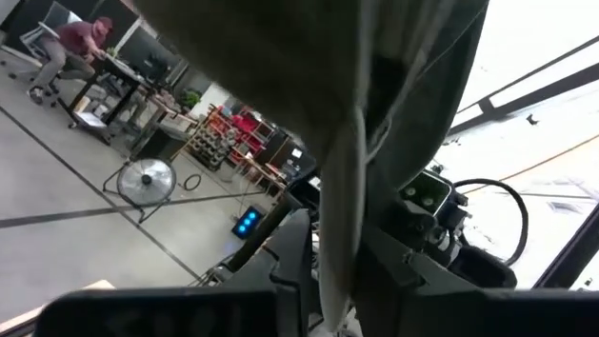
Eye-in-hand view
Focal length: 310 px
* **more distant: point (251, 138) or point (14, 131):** point (251, 138)
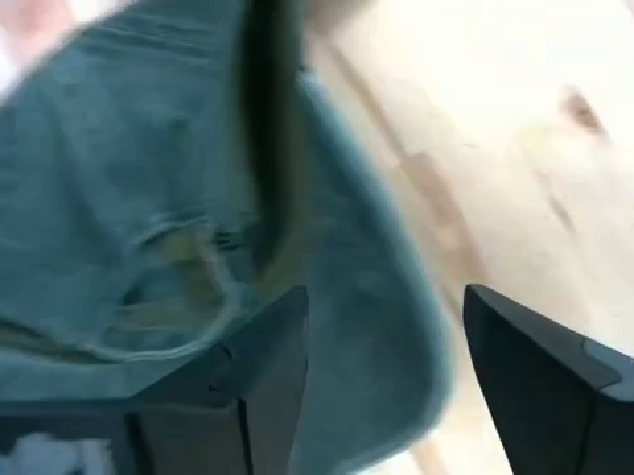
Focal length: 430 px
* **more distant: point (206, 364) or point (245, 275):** point (245, 275)
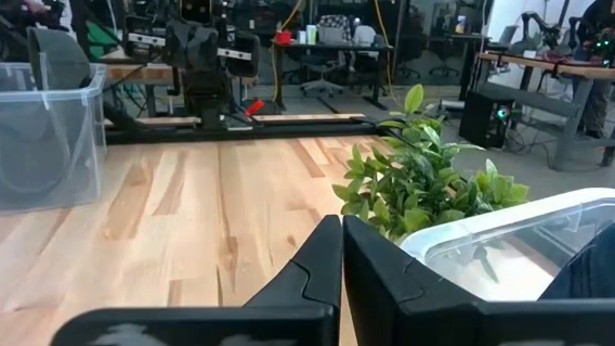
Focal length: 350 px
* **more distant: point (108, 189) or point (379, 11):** point (379, 11)
